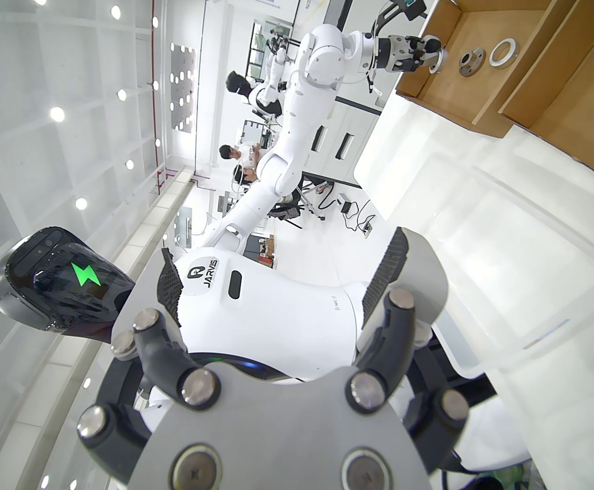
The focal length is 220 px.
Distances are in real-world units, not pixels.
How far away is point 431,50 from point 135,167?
5.630 m

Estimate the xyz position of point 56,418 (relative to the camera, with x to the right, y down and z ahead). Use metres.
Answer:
(-3.302, 2.670, 2.877)

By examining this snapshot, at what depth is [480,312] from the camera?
0.332 meters

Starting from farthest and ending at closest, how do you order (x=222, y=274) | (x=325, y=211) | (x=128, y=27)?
(x=128, y=27) > (x=325, y=211) > (x=222, y=274)

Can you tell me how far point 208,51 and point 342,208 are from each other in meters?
4.601

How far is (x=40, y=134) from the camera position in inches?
104.41

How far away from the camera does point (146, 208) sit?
5306 millimetres

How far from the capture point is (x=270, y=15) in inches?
160.77

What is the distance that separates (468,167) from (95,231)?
520.3 cm

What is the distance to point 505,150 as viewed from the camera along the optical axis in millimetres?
336

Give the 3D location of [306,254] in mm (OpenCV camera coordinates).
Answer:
(318, 298, 3412)

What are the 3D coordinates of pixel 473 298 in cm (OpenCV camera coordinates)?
(31.3, 10.6, 34.9)

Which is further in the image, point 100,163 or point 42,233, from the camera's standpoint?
point 100,163

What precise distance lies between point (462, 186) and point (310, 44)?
420 mm

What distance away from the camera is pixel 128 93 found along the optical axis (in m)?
3.932

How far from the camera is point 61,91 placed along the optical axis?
2758 mm

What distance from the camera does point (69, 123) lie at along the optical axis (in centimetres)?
302.1

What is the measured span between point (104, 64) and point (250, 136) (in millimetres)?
2476

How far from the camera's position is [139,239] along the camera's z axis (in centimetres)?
481.4

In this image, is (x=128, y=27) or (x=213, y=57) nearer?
(x=128, y=27)

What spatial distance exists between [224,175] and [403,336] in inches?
250.70

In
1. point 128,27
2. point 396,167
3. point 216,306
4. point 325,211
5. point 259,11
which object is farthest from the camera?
point 259,11

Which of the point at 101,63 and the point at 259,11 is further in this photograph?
the point at 259,11
